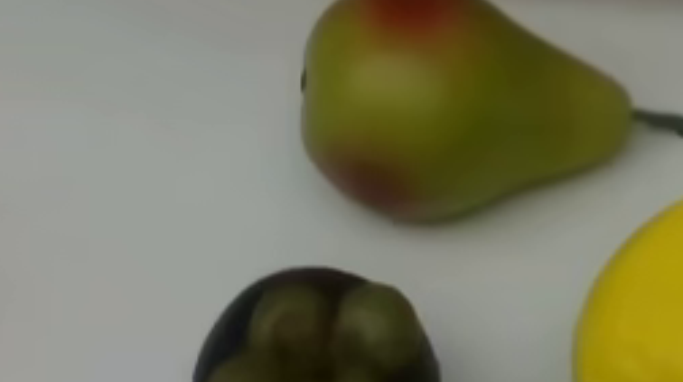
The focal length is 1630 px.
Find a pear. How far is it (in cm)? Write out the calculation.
Pixel: (440, 107)
Opposite edges: (421, 220), (531, 33)
Apparent span = √((531 − 421)² + (220 − 33)²) = 217 px
Actual span ≈ 6.3 cm
Distance from the camera = focal length × actual span ÷ apparent span = 1630 × 6.3 ÷ 217 = 47.3 cm
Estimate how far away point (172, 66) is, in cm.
54.5
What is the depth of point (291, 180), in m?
0.504
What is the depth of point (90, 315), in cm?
47.4
